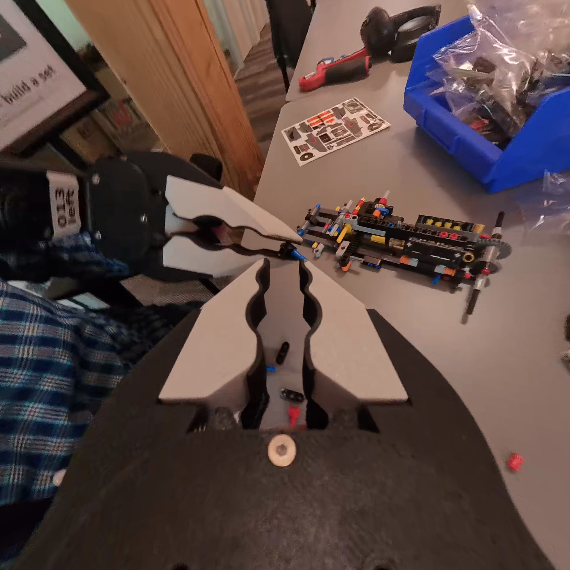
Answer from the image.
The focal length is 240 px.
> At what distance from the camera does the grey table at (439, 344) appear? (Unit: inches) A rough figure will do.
About 8 inches.
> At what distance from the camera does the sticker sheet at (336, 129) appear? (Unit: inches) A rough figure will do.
About 17 inches.
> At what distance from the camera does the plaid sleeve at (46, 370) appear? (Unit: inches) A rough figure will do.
About 8 inches.
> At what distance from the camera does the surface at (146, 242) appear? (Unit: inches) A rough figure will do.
About 7 inches.
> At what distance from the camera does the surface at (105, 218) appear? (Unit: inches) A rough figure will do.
About 7 inches.
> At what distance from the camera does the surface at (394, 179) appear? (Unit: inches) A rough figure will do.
About 13 inches.
